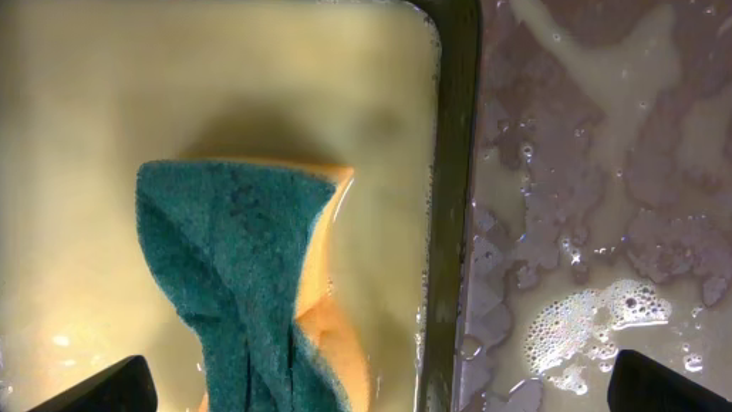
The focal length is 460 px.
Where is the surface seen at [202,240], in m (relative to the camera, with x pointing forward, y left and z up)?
(0.148, 0.052, -0.011)

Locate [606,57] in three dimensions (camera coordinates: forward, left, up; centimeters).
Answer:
(17.1, -9.1, 5.6)

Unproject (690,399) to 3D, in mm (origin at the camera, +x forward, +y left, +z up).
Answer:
(69, -51, -30)

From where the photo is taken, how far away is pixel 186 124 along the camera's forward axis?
0.181 m

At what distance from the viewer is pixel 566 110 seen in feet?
0.572

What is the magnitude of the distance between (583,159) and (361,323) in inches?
4.29

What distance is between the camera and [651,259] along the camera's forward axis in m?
0.179

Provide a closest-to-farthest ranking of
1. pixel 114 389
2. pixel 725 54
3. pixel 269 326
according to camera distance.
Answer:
pixel 114 389
pixel 269 326
pixel 725 54

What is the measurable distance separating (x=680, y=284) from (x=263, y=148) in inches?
6.89

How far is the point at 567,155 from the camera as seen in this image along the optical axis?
0.176 m

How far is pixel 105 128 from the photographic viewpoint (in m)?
0.182

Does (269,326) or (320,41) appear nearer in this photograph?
(269,326)

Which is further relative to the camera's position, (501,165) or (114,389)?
(501,165)

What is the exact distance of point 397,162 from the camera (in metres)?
0.178

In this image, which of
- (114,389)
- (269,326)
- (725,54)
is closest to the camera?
(114,389)

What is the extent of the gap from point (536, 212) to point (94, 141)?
17.5cm

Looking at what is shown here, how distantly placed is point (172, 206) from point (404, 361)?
0.107 meters

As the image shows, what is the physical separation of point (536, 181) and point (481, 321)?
0.200 feet

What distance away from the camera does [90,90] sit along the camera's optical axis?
18.1 centimetres

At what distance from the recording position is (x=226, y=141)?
181 mm

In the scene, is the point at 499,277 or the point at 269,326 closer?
the point at 269,326

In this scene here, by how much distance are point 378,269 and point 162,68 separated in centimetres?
11.3

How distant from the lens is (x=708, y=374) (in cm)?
18.3
